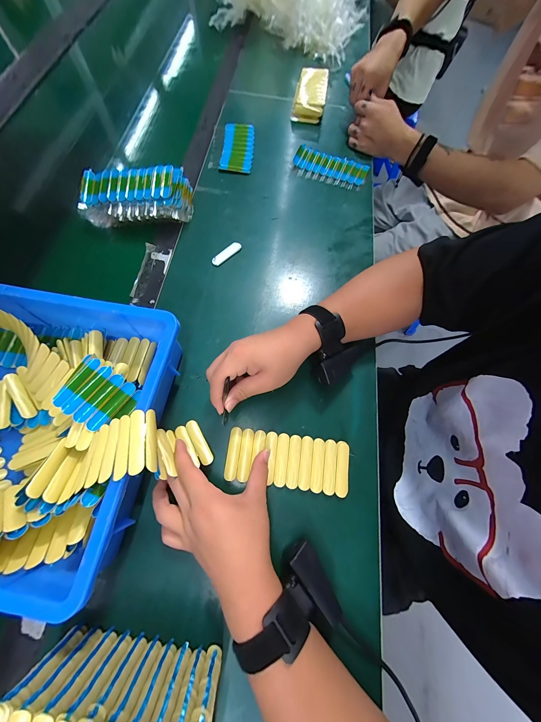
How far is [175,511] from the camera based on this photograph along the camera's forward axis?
277 mm

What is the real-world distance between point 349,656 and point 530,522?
0.221 m

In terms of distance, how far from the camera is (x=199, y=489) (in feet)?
0.855

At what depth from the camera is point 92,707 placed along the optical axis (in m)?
0.186

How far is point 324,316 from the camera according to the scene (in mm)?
308

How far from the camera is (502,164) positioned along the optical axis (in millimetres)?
467

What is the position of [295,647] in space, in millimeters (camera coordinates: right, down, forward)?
(21, 239, 209)

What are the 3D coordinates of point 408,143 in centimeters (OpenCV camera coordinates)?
(27.7, -43.8, 50.3)

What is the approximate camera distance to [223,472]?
30.8cm

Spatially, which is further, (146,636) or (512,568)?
(146,636)

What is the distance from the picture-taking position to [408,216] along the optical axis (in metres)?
0.802

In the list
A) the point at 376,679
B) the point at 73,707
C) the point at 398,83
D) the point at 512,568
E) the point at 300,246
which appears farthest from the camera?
the point at 398,83

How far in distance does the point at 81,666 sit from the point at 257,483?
0.207m

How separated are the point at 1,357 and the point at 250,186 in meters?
0.504

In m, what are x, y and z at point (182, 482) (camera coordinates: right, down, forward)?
(-0.095, 0.131, 0.271)

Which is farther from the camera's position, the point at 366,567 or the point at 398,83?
the point at 398,83

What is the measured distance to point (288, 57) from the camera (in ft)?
2.243

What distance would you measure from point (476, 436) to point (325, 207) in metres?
0.454

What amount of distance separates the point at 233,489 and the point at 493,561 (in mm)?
265

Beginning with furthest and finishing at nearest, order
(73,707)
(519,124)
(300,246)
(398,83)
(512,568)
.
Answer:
(398,83) > (519,124) > (300,246) > (512,568) > (73,707)

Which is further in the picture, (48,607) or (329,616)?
(329,616)

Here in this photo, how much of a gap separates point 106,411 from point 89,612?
21.0 cm

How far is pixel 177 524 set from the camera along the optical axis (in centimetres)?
27.0
